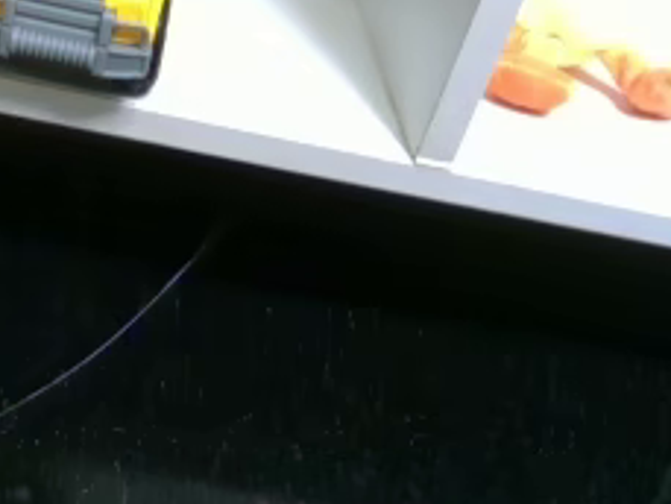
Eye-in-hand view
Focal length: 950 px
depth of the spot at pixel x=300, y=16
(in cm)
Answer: 38.0 centimeters
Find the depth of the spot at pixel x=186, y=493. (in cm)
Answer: 29.5 centimeters
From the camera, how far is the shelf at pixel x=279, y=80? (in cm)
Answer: 32.6 centimeters
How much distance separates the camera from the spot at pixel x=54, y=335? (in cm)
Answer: 33.1 centimeters
